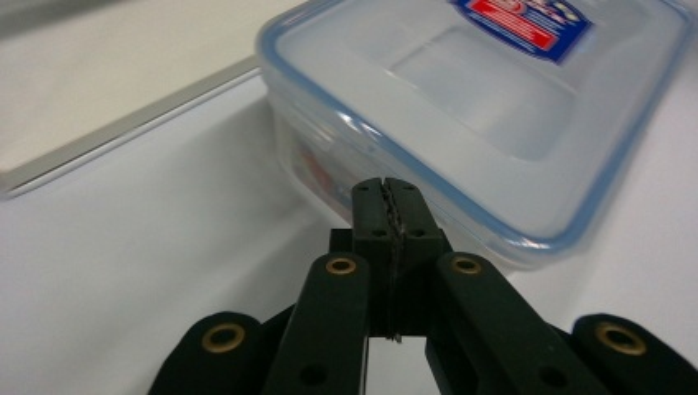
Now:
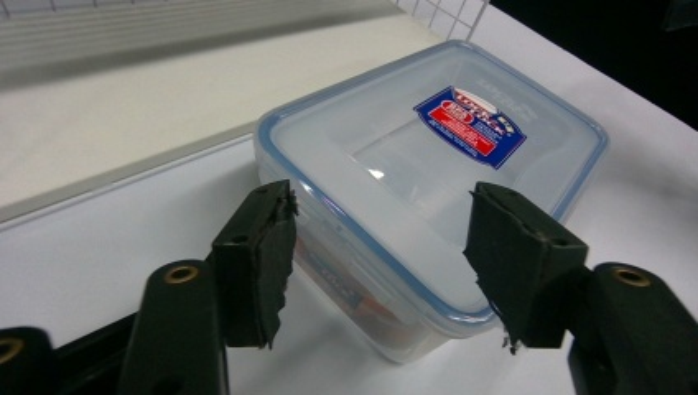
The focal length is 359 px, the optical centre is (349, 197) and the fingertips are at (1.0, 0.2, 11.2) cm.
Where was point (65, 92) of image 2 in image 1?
[67, 34]
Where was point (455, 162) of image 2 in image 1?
[508, 60]
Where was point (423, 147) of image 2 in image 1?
[467, 46]
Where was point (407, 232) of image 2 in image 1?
[458, 150]
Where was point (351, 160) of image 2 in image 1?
[387, 74]
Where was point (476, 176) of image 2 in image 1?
[536, 76]
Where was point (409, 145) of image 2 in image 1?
[451, 46]
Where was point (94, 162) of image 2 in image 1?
[114, 105]
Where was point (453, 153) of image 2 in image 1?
[505, 51]
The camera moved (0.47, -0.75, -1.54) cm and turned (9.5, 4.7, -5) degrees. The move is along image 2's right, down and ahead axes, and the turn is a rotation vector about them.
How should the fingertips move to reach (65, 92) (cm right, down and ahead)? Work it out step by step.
In image 1: (67, 34)
Lens distortion: small
With the camera's turn undone = (67, 34) rotated by (-9.5, -4.7, 5) degrees = (51, 68)
Disparity in y = 68 - 92 = -24 px
Pixels from centre = 68 - 197 = -129 px
Depth = (focal length * move down - pixels from centre * move ahead) / disparity = (359 * (-0.75) - (-129) * (-1.54)) / (-24) = (-269.25 - 198.66) / (-24) = -467.91 / (-24) = 19.5 cm
Right of the camera: about -15.6 cm
Down from the camera: about -5.8 cm
From the fingertips = (right, down, depth) - fingertips = (-15.6, -5.8, 19.5) - (1.0, 0.2, 11.2) = (-16.6, -6.0, 8.3) cm
Is that point where the fingertips would close? no
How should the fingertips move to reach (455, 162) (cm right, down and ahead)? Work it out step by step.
In image 1: (508, 60)
Lens distortion: small
With the camera's turn undone = (508, 60) rotated by (-9.5, -4.7, 5) degrees = (476, 140)
Disparity in y = 140 - 162 = -22 px
Pixels from centre = 140 - 197 = -57 px
Depth = (focal length * move down - pixels from centre * move ahead) / disparity = (359 * (-0.75) - (-57) * (-1.54)) / (-22) = (-269.25 - 87.78) / (-22) = -357.03 / (-22) = 16.2 cm
Right of the camera = (x - centre x) * depth / focal length = (455 - 349) * 16.2 / 359 = 4.8 cm
Down from the camera = (y - centre y) * depth / focal length = (162 - 197) * 16.2 / 359 = -1.6 cm
From the fingertips = (right, down, depth) - fingertips = (4.8, -1.6, 16.2) - (1.0, 0.2, 11.2) = (3.8, -1.8, 5.0) cm
Is that point where the fingertips would close? no
